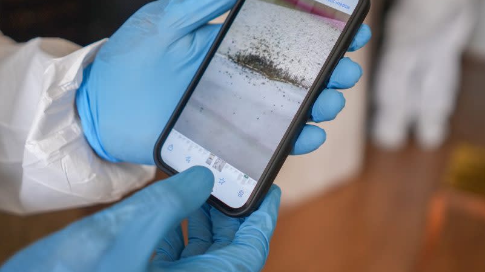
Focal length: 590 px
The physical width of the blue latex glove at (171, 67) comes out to 9.7 centimetres.
